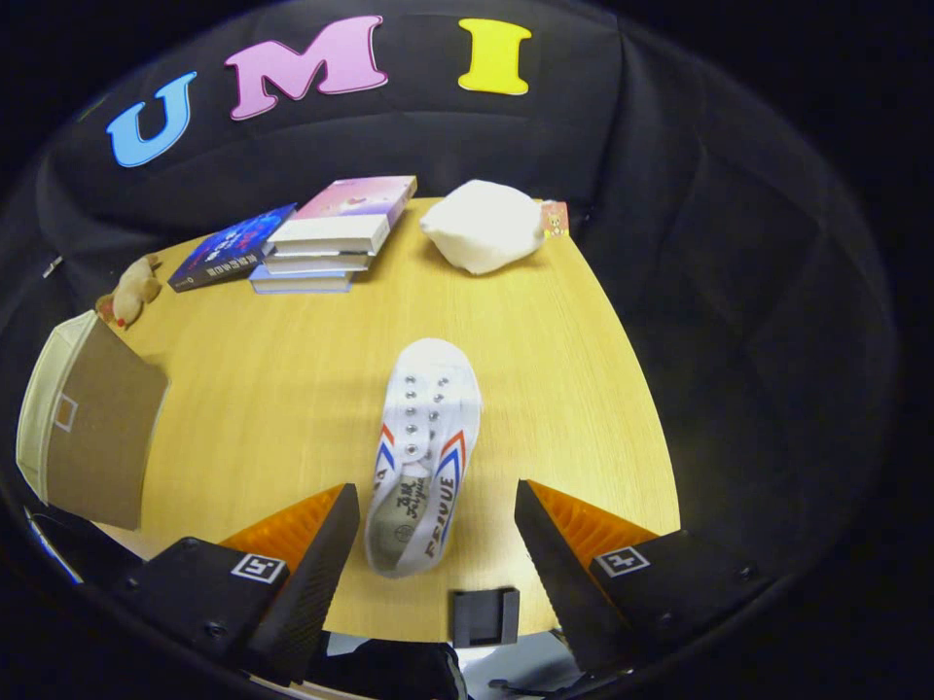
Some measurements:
<question>Quick one: is the white shoe at pixel x=422, y=457 under 11 cm wide? Write 1 for yes and 0 for no.</question>
<answer>1</answer>
<question>Which one is more distant from the lens: the white pillow at pixel x=484, y=226 or the white shoe at pixel x=422, y=457?</question>
<answer>The white pillow</answer>
<question>How far does the white pillow at pixel x=484, y=226 sit from the dark blue book at pixel x=231, y=248 (centimetres)?</question>
<answer>43 cm</answer>
<question>Check which of the wooden tabletop at pixel x=274, y=390 and the dark blue book at pixel x=231, y=248 is farther from the camera.</question>
<answer>The dark blue book</answer>
